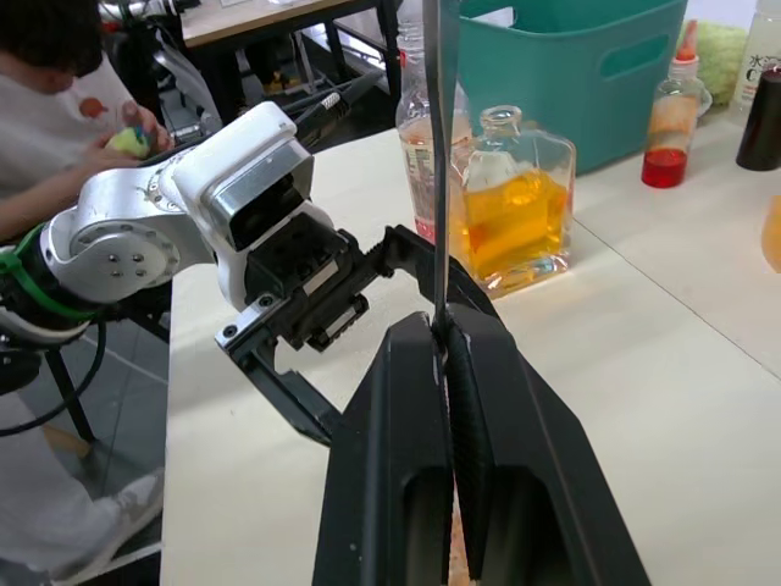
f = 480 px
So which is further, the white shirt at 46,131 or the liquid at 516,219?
white shirt
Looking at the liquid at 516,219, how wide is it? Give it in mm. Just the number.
86
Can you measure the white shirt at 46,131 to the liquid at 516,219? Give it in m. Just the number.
1.011
